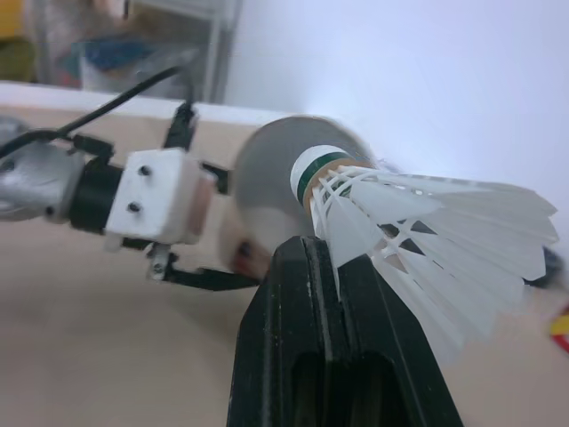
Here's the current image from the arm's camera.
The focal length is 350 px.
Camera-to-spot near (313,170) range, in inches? 4.7
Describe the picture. A black gripper holds a white shuttlecock above a table, with another robot arm and a grey container behind it.
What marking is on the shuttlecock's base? a dark green band
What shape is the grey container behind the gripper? cylindrical
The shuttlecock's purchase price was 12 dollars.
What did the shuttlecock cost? 12 dollars
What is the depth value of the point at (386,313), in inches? 2.5
